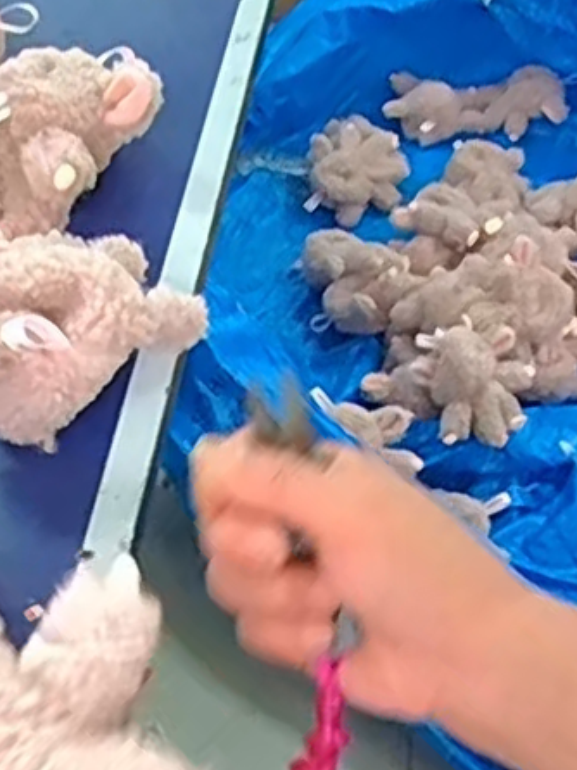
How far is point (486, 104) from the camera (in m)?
1.35
